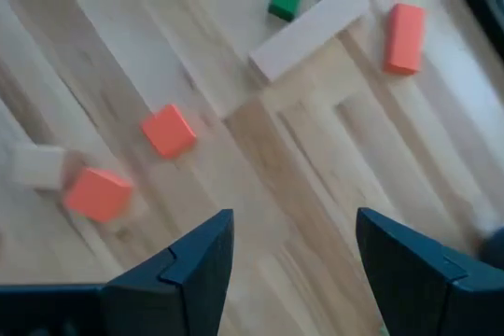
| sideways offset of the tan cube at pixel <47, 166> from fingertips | Left 17 cm |
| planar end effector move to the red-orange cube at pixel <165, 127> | Left 9 cm, then up 1 cm |
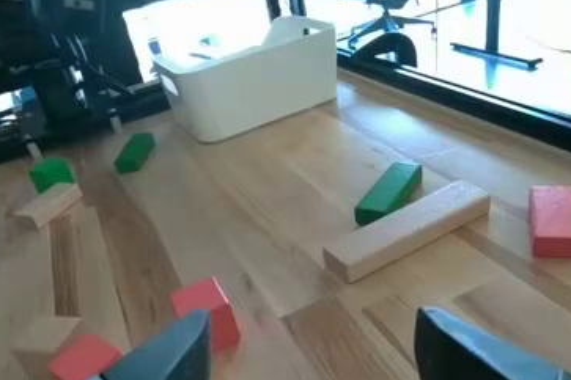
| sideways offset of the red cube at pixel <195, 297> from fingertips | Left 5 cm |
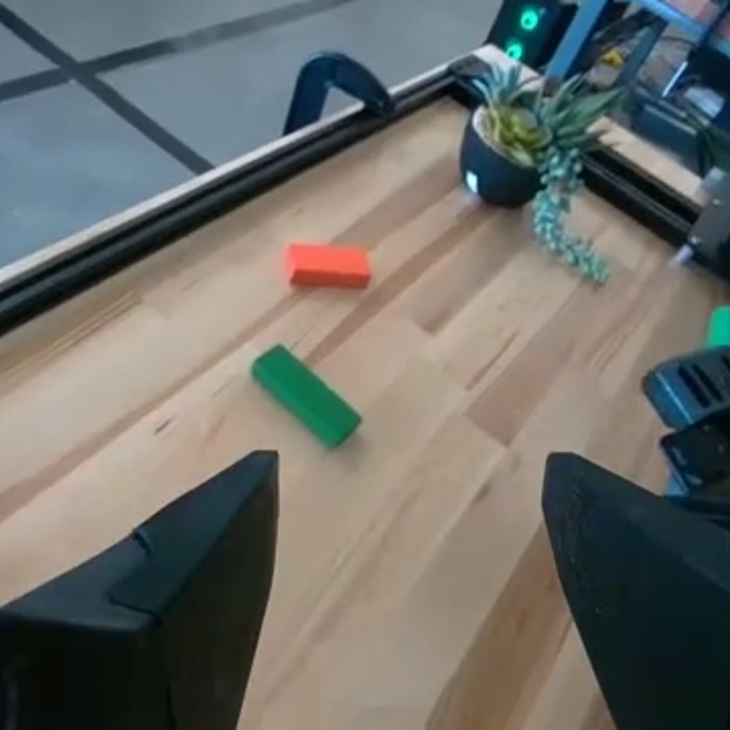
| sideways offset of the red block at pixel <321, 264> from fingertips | Left 4 cm |
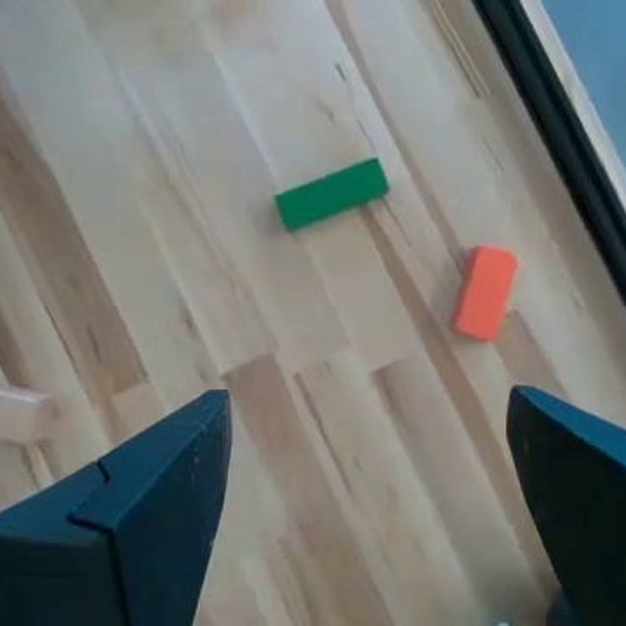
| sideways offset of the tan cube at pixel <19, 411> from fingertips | Left 20 cm |
